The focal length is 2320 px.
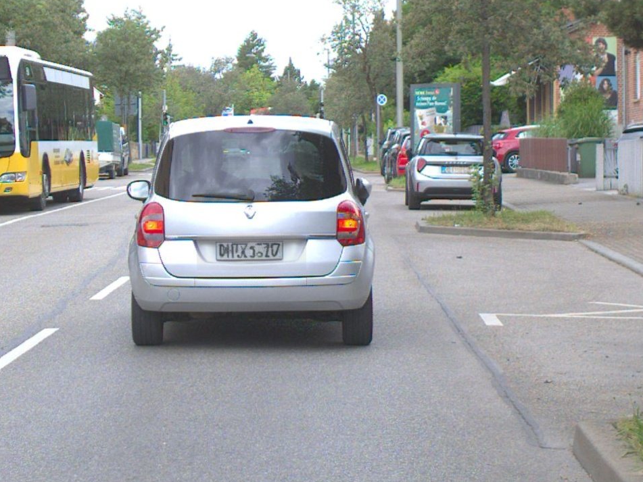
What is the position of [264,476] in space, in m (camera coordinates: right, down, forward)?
(-0.25, 1.01, 10.05)

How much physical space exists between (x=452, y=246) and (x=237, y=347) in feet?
42.3

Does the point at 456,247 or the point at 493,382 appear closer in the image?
the point at 493,382

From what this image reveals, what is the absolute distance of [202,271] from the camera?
48.7 feet

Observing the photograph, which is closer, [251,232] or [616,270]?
[251,232]

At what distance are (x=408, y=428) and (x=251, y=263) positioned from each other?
3619 millimetres

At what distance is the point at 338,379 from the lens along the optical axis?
44.8 ft

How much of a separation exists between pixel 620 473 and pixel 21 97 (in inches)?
1363

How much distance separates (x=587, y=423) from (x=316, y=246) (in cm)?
365

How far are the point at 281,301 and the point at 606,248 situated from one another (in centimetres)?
1369

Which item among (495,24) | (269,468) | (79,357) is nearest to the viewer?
(269,468)

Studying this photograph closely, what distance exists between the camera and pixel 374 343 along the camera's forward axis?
15266 millimetres

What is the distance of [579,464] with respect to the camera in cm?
1038

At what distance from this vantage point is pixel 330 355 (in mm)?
15089

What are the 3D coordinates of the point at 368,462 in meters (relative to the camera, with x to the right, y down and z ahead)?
(0.21, 0.98, 10.39)

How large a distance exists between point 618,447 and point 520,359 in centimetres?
480

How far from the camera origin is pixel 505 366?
14216 millimetres

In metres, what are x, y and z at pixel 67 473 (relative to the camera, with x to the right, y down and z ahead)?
(-1.10, 1.00, 10.00)

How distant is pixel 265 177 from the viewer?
588 inches

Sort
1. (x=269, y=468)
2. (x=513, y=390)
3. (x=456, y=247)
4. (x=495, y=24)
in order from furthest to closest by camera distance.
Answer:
(x=495, y=24), (x=456, y=247), (x=513, y=390), (x=269, y=468)

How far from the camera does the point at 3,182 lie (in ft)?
137

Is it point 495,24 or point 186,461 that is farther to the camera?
point 495,24

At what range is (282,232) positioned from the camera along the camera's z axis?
14867 mm
